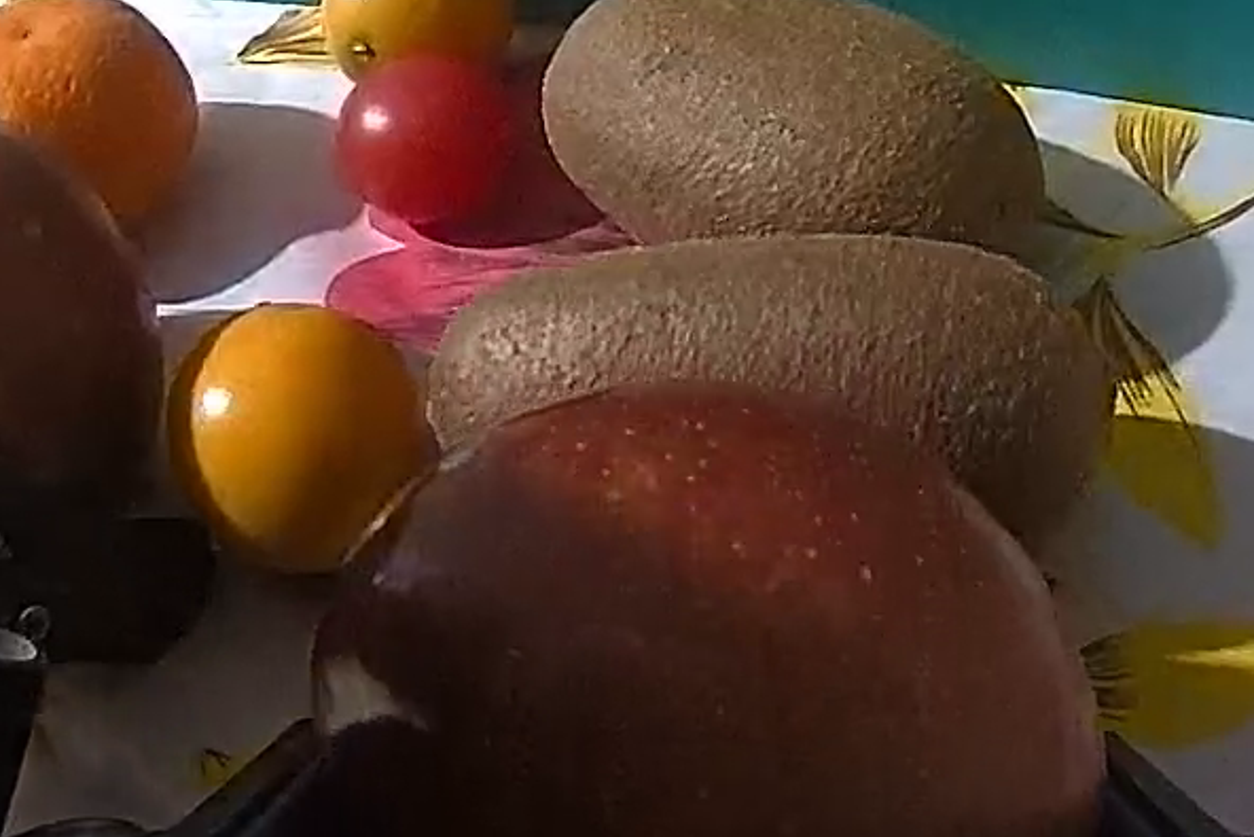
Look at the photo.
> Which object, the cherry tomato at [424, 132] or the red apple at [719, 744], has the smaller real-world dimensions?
the cherry tomato
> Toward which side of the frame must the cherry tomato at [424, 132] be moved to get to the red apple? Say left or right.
right
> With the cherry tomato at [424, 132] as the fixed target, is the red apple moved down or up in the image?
up
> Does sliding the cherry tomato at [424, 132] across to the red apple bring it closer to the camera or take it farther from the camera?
closer
